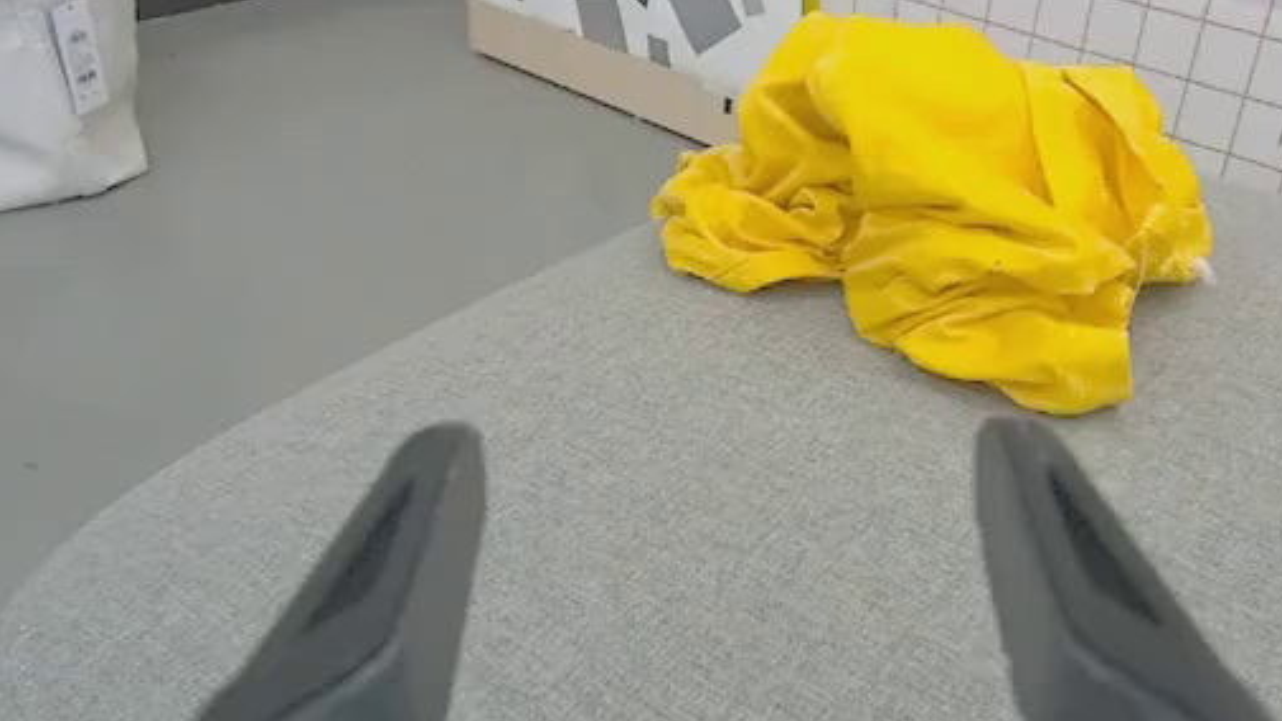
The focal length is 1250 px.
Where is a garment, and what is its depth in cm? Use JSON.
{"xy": [945, 189], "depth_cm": 37.5}
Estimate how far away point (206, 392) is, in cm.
104.9
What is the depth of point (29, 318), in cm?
113.4
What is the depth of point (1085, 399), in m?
0.365
